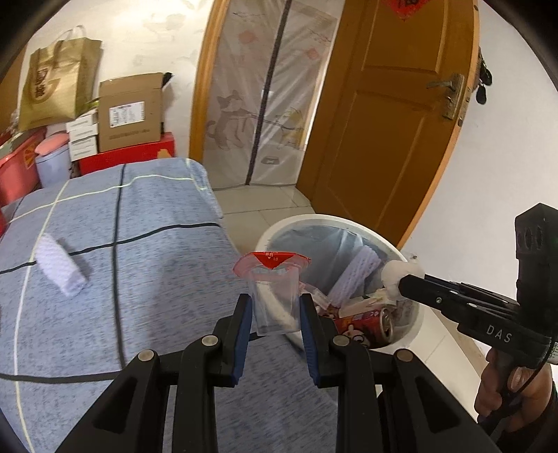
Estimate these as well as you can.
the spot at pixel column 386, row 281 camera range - 163 millimetres.
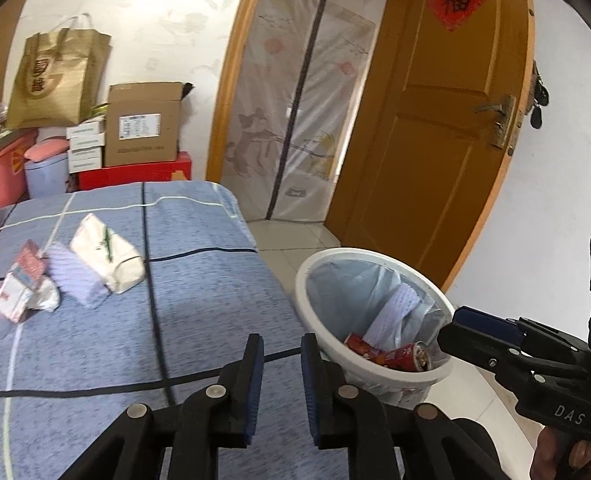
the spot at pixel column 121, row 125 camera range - 604 millimetres.
